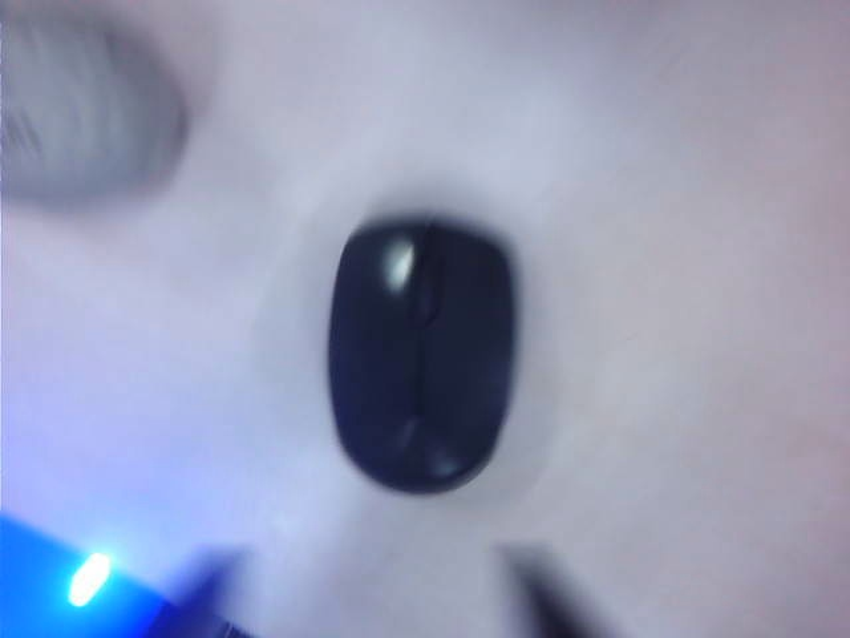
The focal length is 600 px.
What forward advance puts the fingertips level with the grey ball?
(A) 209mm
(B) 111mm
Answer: (B)
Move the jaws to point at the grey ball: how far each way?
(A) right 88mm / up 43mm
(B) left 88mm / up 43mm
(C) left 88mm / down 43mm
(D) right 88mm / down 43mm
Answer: (B)
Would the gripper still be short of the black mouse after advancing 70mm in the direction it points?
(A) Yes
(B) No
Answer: (A)
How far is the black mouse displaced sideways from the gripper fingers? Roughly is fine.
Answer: right 3mm
